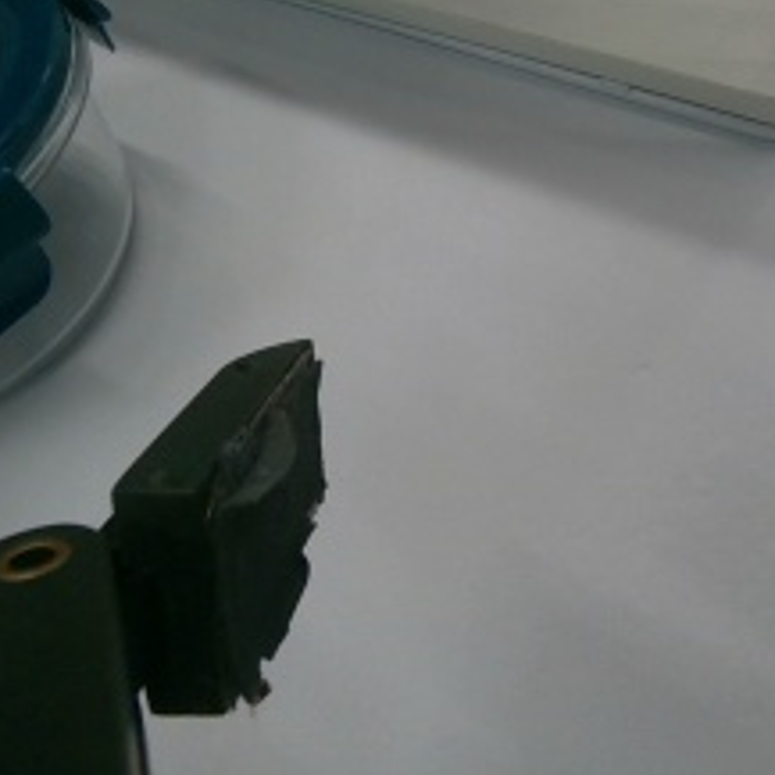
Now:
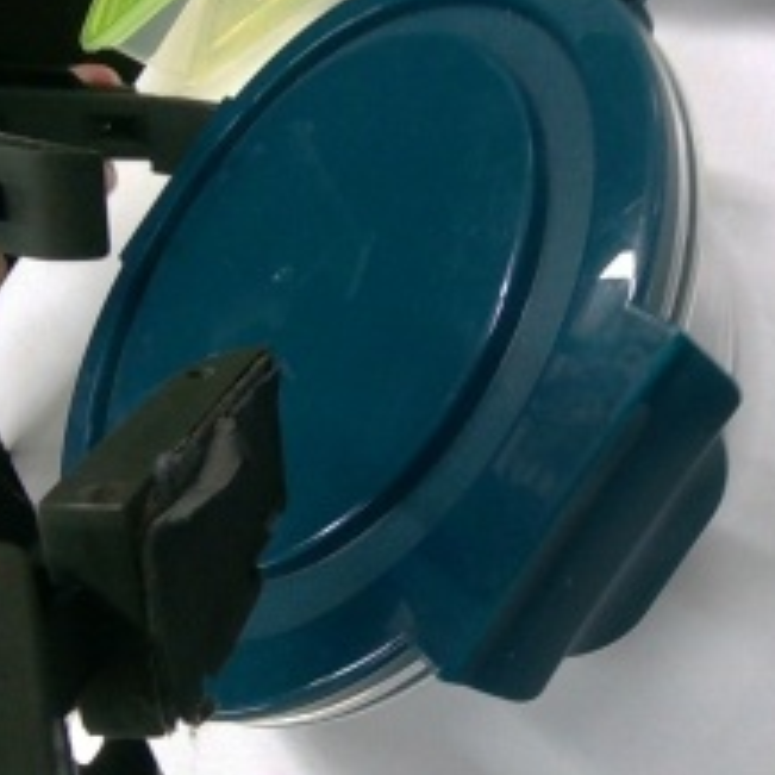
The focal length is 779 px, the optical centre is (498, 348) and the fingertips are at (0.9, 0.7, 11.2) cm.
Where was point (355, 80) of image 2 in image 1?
out of view
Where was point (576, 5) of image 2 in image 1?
[38, 8]
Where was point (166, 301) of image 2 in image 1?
out of view
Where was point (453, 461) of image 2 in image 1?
out of view
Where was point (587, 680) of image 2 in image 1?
out of view
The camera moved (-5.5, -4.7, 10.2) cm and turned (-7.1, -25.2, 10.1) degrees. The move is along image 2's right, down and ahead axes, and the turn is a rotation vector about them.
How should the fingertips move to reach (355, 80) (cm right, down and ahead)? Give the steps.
Match in image 1: out of view, so can't triangulate
Depth ~ 15.9 cm
Right of the camera = (x - centre x) * depth / focal length = (355 - 498) * 15.9 / 779 = -2.9 cm
Down from the camera = (y - centre y) * depth / focal length = (80 - 348) * 15.9 / 779 = -5.5 cm
From the fingertips = (right, down, depth) - fingertips = (-2.9, -5.5, 15.9) - (0.9, 0.7, 11.2) = (-3.8, -6.2, 4.7) cm
Between the fingers? no
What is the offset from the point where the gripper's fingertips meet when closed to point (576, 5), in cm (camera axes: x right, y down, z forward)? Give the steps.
Match in image 1: (38, 8)
Lens distortion: small
With the camera's turn undone = (38, 8) rotated by (7.1, 25.2, -10.1) degrees = (359, 0)
Parallax in x = 359 - 576 = -217 px
Pixels from centre = 359 - 498 = -139 px
Depth = (focal length * move right - pixels from centre * move ahead) / parallax = (779 * (-5.5) - (-139) * 10.2) / (-217) = (-4284.5 - (-1417.8)) / (-217) = -2866.7 / (-217) = 13.2 cm
Right of the camera = (x - centre x) * depth / focal length = (576 - 498) * 13.2 / 779 = 1.3 cm
Down from the camera = (y - centre y) * depth / focal length = (5 - 348) * 13.2 / 779 = -5.8 cm
From the fingertips = (right, down, depth) - fingertips = (1.3, -5.8, 13.2) - (0.9, 0.7, 11.2) = (0.4, -6.5, 2.0) cm
Between the fingers? no
